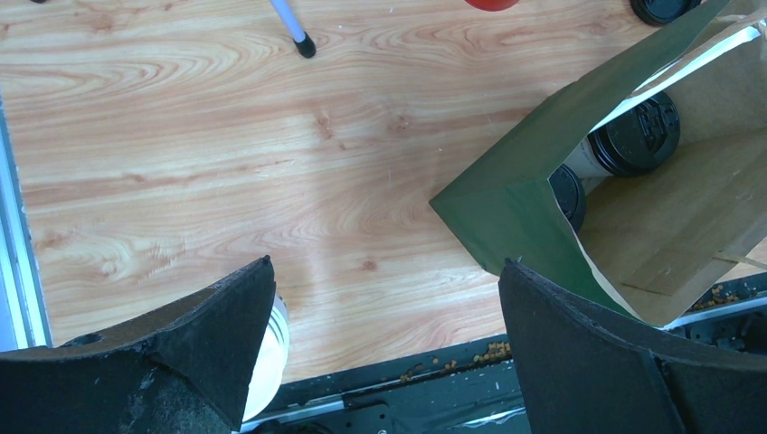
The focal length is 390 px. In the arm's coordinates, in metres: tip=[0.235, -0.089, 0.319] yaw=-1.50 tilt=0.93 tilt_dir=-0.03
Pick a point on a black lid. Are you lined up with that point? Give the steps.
Black lid: pixel (635, 142)
Where the gripper would land, going straight down: (352, 243)
Gap right in the picture ≈ 0.245 m
Gap up in the picture ≈ 0.096 m
Picture right, in the arm's axes = (cos(yaw), sin(yaw)) = (cos(-1.50), sin(-1.50)) = (0.071, -0.997)
Picture up, in the arm's axes = (-sin(yaw), cos(yaw)) = (0.997, 0.071)
Move = gap right * picture right + gap up * picture up = 0.245 * (0.071, -0.997) + 0.096 * (0.997, 0.071) = (0.113, -0.237) m
Target = tip + move = (0.235, -0.089) + (0.113, -0.237) = (0.348, -0.326) m
Distance to move = sqrt(0.113^2 + (-0.237)^2) = 0.263 m
Lined up (within 0.02 m)? 0.263 >= 0.02, so no
